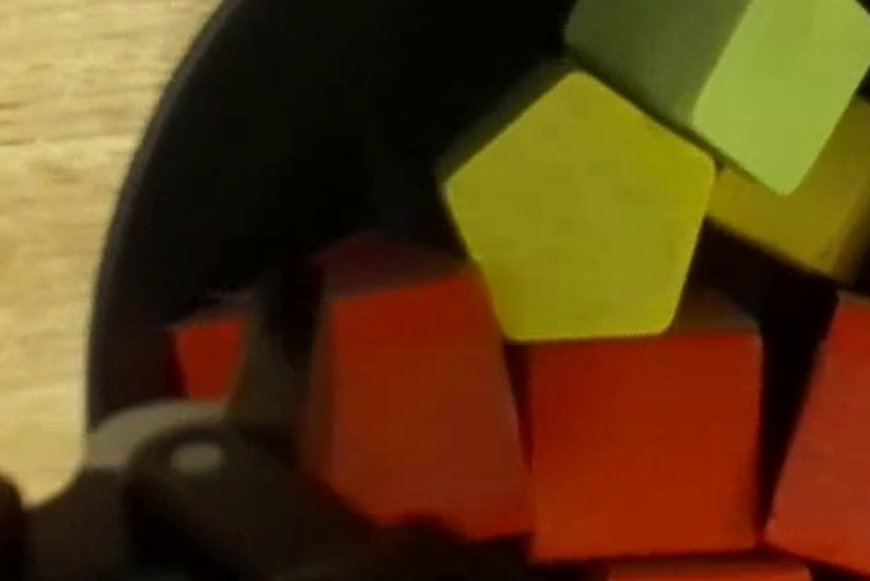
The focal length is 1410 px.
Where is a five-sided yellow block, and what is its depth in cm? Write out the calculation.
Position in the image: (572, 185)
Edges: (456, 142), (681, 294)
Apparent size = √((681 − 456)² + (294 − 142)²) = 272 px
Real size ≈ 3.9 cm
Depth = focal length × real size / apparent size = 1410 × 3.9 / 272 = 20.2 cm
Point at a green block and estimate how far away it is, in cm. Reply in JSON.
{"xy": [717, 25], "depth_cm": 18.9}
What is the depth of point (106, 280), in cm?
17.4
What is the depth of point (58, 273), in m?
0.24
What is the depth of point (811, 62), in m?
0.20
